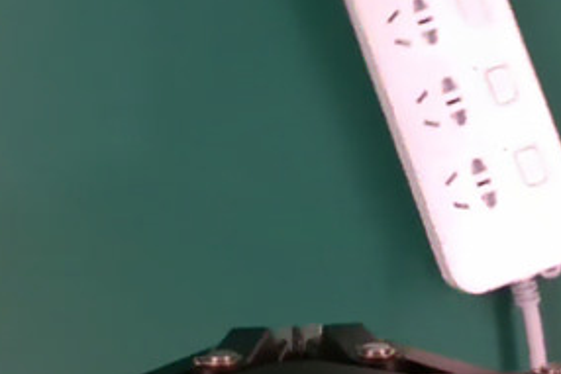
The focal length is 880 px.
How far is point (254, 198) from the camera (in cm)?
44.8
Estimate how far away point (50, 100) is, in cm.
44.5
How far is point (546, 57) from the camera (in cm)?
46.5
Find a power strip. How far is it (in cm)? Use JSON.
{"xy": [507, 222], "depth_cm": 42.7}
